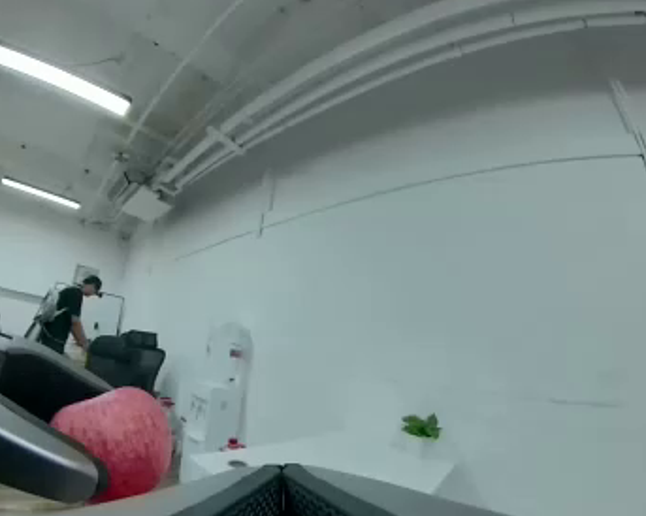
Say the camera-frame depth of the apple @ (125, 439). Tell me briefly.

Depth: 11 centimeters.

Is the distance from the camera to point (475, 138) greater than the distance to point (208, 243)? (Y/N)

N

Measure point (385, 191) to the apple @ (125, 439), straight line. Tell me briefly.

The distance is about 180 centimeters.

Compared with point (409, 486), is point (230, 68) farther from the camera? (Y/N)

Y

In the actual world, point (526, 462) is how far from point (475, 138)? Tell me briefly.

About 160 centimeters, straight-line.

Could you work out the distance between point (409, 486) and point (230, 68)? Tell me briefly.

They're about 326 centimeters apart.

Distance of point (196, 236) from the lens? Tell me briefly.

Depth: 317 centimeters.

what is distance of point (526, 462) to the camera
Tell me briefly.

Its depth is about 82 centimeters.

